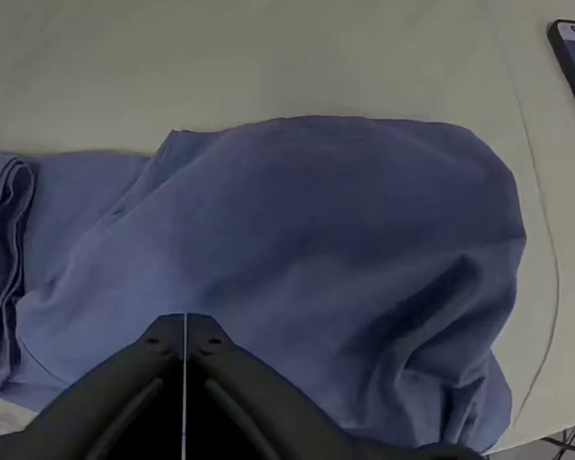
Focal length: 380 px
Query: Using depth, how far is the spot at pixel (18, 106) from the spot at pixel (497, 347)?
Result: 13.2 inches
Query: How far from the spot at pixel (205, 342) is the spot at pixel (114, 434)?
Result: 1.4 inches
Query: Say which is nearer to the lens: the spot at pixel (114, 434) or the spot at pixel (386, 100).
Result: The spot at pixel (114, 434)
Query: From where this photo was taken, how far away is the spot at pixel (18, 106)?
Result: 8.3 inches
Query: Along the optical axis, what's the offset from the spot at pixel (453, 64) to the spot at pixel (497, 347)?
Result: -1.4 inches
